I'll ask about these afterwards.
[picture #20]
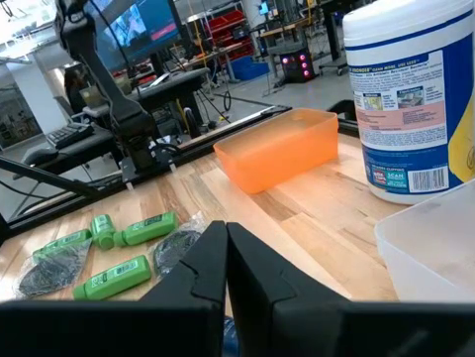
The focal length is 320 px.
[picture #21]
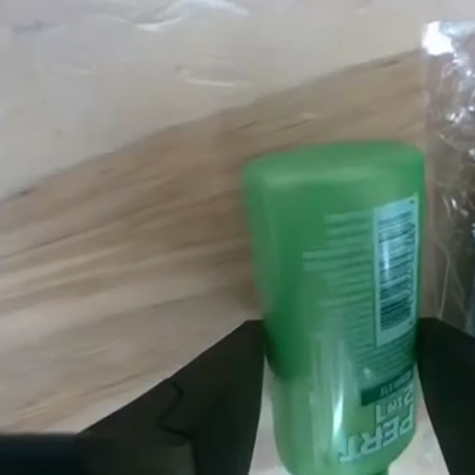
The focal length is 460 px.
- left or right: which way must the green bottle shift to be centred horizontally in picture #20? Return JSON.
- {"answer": "right"}
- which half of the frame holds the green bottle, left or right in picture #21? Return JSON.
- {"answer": "right"}
